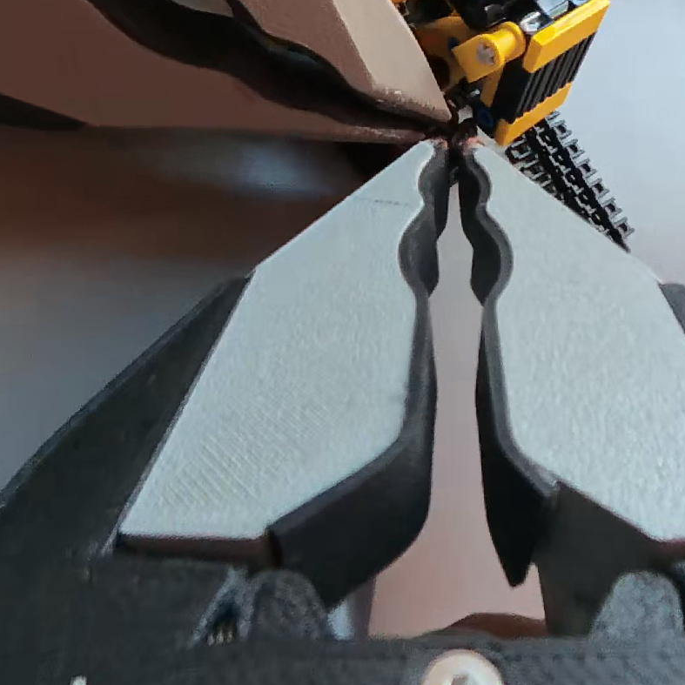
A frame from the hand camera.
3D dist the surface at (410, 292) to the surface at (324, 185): 8 cm
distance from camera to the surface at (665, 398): 8 cm
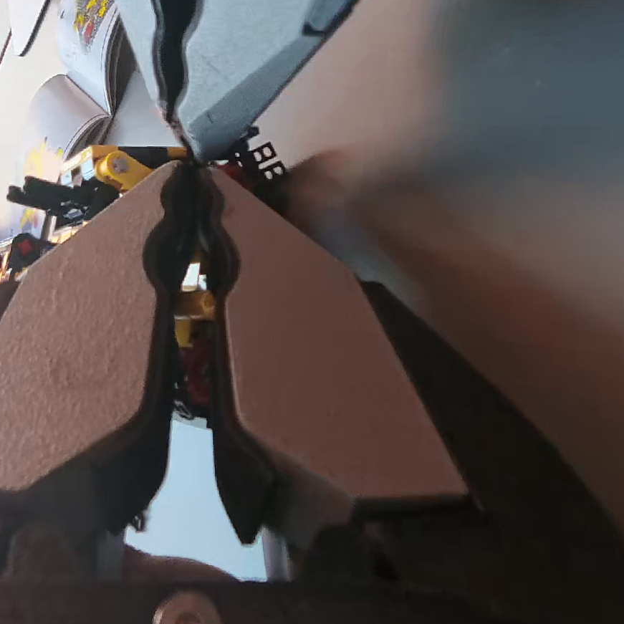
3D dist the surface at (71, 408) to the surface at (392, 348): 5 cm
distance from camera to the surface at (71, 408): 7 cm
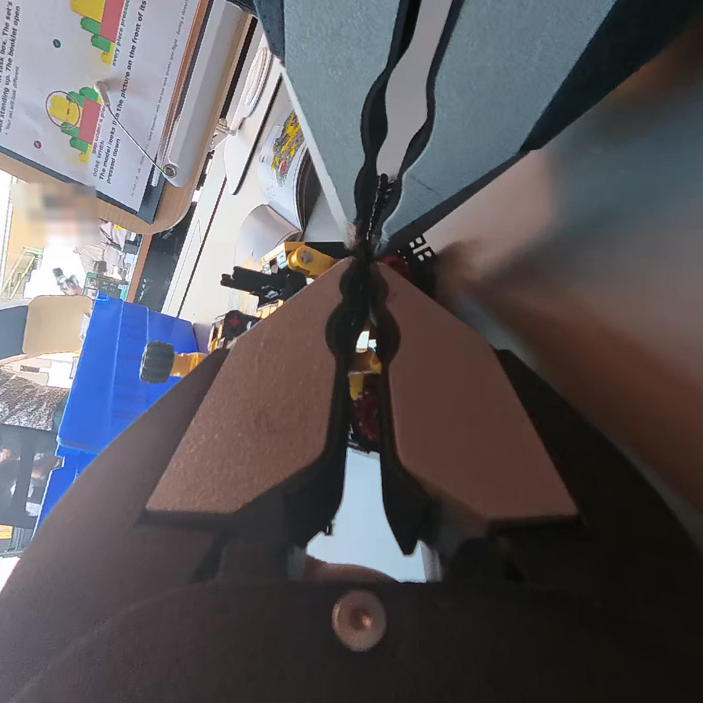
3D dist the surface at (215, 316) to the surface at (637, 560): 43 cm
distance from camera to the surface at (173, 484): 7 cm
